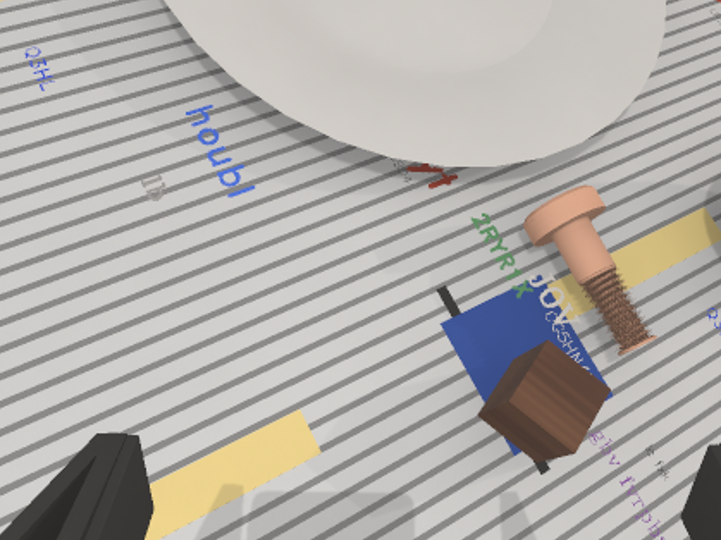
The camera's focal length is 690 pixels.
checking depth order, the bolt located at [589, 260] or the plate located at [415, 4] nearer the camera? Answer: the bolt
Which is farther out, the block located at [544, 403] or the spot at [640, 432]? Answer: the spot at [640, 432]
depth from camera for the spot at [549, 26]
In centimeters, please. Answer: 31.8 centimetres
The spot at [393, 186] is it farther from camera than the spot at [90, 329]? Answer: yes
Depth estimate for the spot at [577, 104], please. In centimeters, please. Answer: 29.4 centimetres
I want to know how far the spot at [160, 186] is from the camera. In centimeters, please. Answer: 25.1 centimetres
